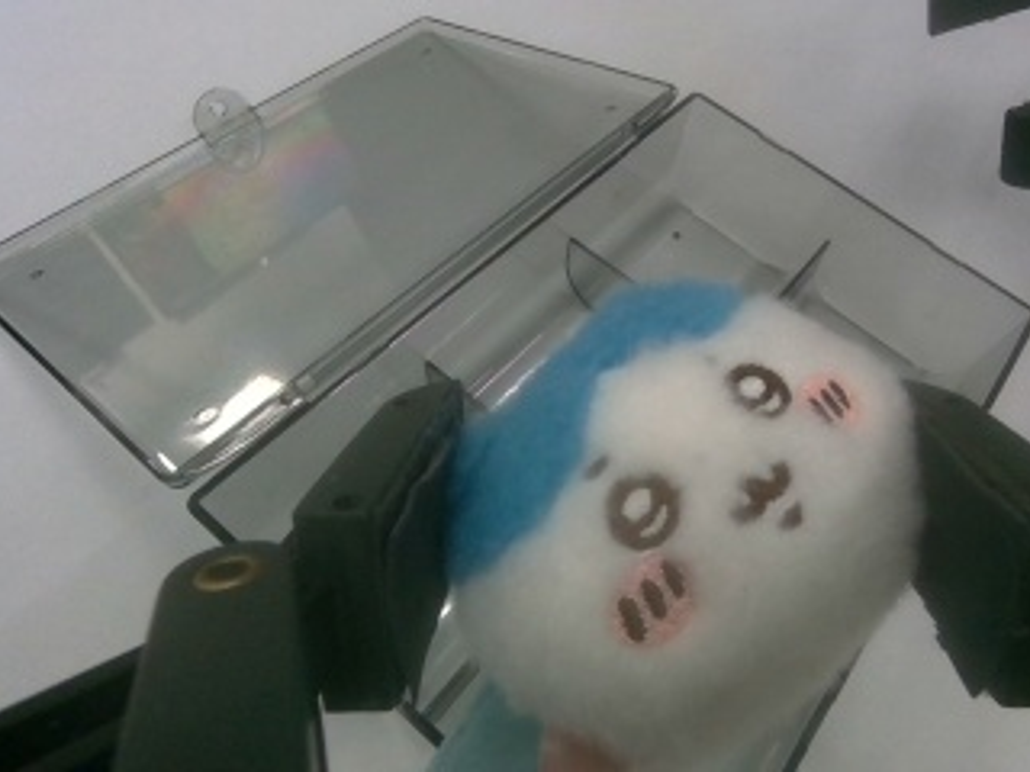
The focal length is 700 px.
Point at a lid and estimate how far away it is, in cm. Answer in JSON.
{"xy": [233, 275], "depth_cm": 21.4}
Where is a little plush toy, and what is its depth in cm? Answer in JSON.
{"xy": [683, 522], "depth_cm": 6.8}
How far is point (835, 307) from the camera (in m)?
0.24
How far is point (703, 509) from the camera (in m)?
0.07
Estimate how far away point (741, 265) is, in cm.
24.7
